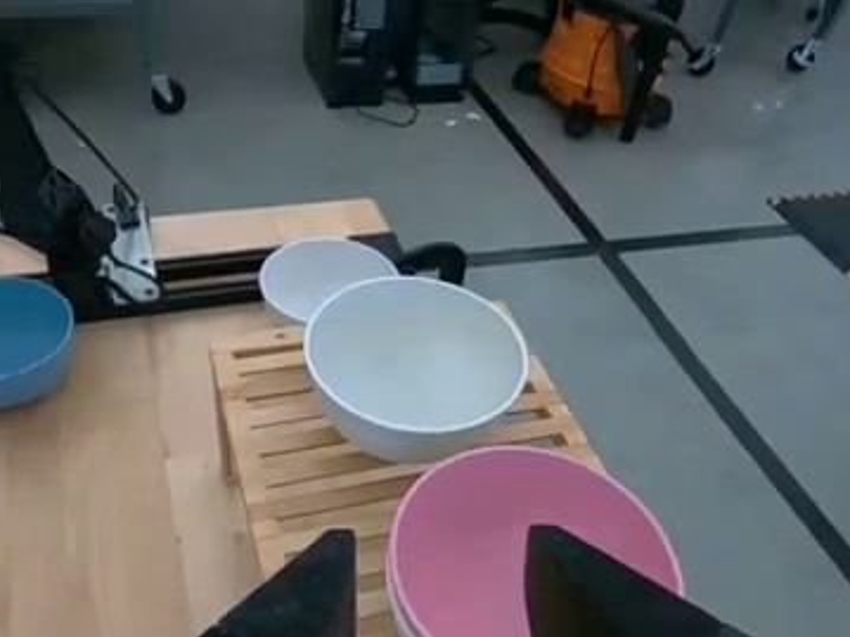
Estimate how far the pink bowl at x=510, y=488 sits to the left or right of the gripper tips. I need it in meters. Use signs: + is right.

0.073

What's the distance from the claw tips to the white bowl at x=415, y=346? I need it in meters.

0.439

0.1 m forward along the gripper axis — would that still leave it short of the pink bowl at x=510, y=488?

Yes

